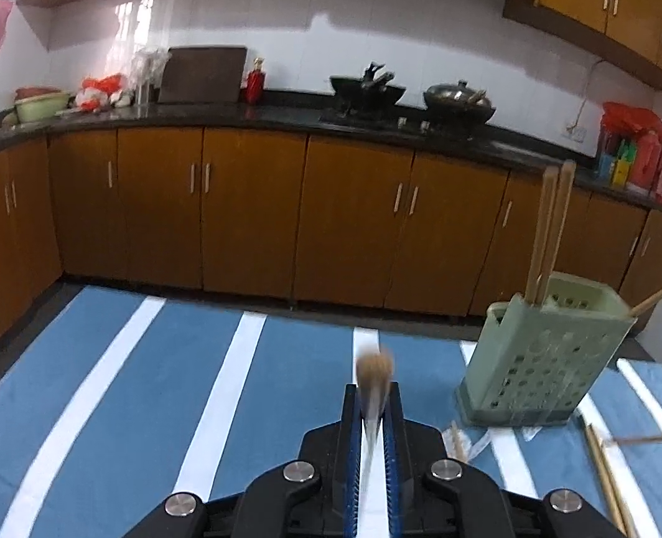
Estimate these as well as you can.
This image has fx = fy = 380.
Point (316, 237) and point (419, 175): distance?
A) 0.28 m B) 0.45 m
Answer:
B
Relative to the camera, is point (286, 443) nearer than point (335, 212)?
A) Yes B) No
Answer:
A
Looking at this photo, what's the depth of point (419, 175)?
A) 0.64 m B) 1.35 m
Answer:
B
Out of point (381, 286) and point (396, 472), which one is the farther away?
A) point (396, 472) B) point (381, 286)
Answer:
B
